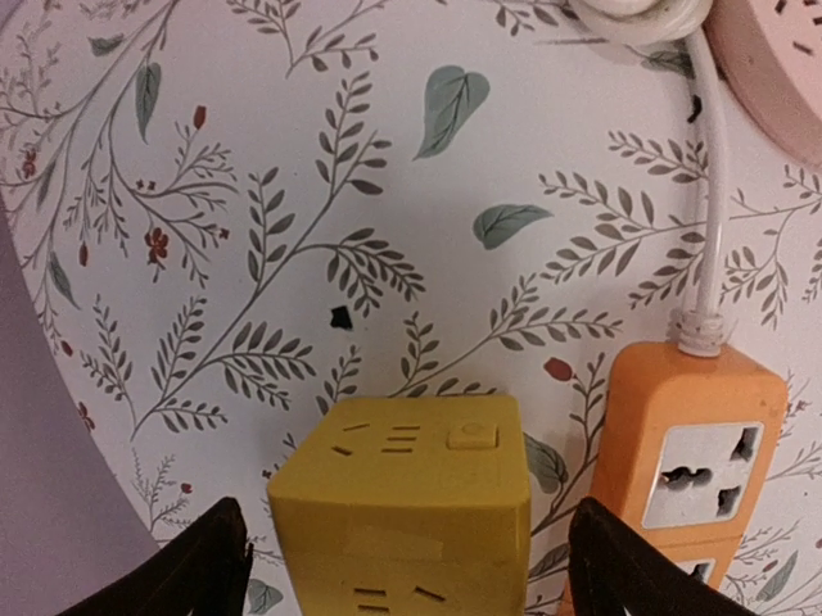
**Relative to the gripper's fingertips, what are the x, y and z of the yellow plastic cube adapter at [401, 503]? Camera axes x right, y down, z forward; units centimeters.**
[-0.1, -1.2, -1.0]

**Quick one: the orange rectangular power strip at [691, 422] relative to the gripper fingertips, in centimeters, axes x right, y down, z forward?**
[7.4, -2.1, 0.3]

